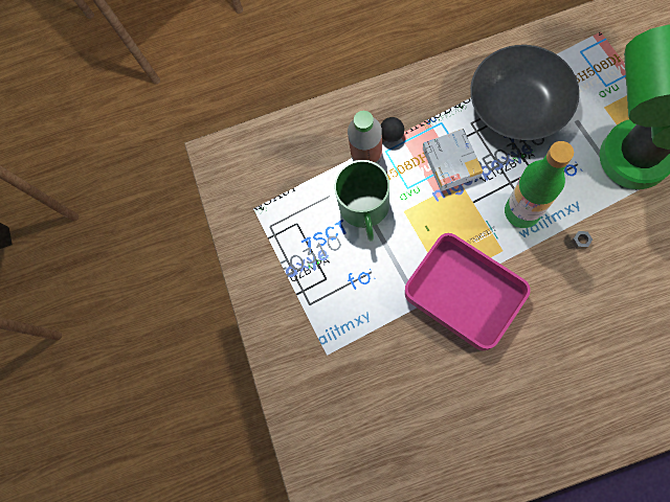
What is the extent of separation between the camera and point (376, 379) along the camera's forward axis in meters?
0.919

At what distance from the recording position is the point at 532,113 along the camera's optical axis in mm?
1007

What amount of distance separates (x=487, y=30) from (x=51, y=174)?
151.4cm

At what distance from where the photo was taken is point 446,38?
6.397ft

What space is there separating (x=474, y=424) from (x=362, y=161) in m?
0.440

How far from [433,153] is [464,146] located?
2.03 inches

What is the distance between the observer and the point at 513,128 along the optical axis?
39.41 inches

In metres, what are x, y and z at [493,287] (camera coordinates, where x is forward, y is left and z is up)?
(0.936, -0.254, -0.058)

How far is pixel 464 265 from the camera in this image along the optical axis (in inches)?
37.40

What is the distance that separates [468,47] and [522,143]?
20.9 centimetres

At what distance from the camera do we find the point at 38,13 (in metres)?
2.129

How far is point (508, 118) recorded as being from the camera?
100.8 cm

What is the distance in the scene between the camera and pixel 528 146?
996mm

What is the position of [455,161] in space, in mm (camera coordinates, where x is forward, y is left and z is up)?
(972, -201, 148)

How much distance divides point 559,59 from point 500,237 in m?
0.323

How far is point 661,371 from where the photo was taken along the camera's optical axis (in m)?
0.882

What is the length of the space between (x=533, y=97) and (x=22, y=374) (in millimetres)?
1625

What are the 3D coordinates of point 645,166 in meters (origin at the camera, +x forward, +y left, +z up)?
(0.926, -0.494, 0.134)
